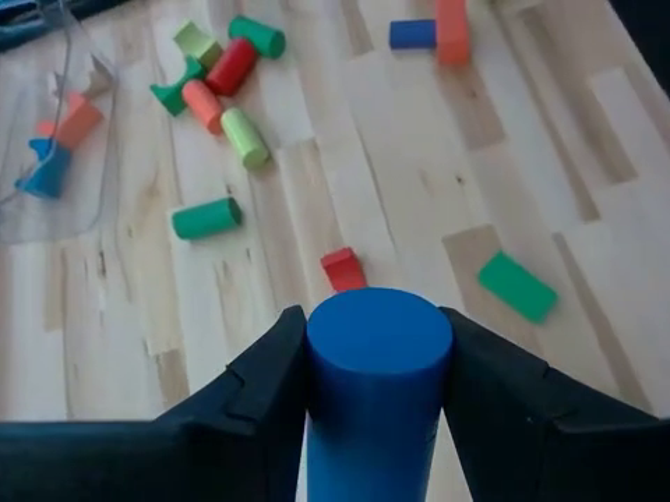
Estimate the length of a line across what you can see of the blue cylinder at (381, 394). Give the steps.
Actual size ≈ 2.6 cm
Endpoints: (312, 394), (443, 395)
Size in pixels = sqrt((443 - 312)^2 + (395 - 394)^2) = 131 px
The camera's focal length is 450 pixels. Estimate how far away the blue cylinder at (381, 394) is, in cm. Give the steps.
Depth = focal length * actual size / size in pixels = 450 * 2.6 / 131 = 8.9 cm
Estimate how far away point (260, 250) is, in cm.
44.5
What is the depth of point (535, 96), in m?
0.43
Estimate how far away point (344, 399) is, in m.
0.09
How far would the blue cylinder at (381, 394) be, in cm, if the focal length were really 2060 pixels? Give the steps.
Depth = focal length * actual size / size in pixels = 2060 * 2.6 / 131 = 40.9 cm
